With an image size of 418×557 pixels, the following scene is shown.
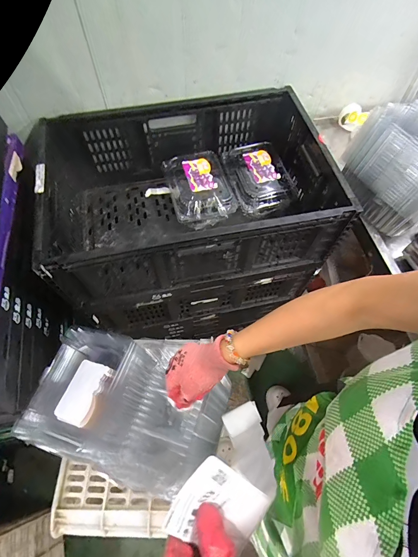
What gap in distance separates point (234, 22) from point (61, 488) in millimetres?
1078

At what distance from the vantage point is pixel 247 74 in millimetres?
798

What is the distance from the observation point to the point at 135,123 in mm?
745

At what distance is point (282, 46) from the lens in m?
0.747

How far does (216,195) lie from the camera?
0.756 m

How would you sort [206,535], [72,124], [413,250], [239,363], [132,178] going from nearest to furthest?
1. [206,535]
2. [239,363]
3. [413,250]
4. [72,124]
5. [132,178]

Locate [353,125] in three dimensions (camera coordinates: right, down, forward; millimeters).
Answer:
(396, -420, 814)

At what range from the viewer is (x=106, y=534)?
1.945ft

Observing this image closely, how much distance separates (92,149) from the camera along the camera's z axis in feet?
2.536

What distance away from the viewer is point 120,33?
60.4 cm

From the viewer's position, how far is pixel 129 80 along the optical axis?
2.239 feet

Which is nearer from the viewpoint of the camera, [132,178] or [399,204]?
[399,204]

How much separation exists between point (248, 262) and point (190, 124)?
41.4cm

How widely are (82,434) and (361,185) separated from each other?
0.717 metres

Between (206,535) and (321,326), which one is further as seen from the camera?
(321,326)

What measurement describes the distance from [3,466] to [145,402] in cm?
93.9

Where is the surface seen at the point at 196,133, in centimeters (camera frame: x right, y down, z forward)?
(-3.3, -39.5, 80.9)

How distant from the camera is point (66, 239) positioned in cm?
65.6

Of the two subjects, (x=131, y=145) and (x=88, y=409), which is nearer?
(x=88, y=409)

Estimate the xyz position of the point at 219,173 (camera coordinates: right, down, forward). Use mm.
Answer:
(28, -289, 817)

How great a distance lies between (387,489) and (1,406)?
1.796 feet

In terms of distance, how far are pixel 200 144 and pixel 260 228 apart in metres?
0.427

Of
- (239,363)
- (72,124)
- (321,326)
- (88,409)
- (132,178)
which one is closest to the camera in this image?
(321,326)
